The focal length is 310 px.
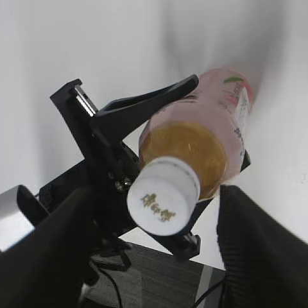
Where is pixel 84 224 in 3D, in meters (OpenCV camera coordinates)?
(-0.023, 0.023, 0.107)

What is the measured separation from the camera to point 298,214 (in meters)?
0.34

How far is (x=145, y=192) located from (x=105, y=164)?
85 mm

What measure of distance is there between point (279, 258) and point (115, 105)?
0.445 feet

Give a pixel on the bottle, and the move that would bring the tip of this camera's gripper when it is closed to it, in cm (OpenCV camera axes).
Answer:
(208, 137), offset (2.3, -2.8, 1.6)

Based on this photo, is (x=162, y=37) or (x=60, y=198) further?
(x=162, y=37)

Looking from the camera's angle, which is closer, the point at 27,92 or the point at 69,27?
the point at 69,27

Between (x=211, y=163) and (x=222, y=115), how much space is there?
0.109ft

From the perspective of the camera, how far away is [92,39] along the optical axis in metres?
0.39

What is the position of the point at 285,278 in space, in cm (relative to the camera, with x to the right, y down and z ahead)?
(2.7, 2.5, 6.5)

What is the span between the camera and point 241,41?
1.008 feet

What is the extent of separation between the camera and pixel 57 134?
18.96 inches

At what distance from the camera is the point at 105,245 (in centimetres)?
20.8

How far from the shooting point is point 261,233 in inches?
3.33

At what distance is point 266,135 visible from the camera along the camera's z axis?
32.9 cm

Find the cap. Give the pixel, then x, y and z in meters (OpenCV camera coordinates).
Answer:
[164, 195], at (0.004, 0.014, 0.108)

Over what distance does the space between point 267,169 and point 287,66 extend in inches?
4.34

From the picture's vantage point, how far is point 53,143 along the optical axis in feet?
1.62

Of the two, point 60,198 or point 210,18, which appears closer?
point 60,198
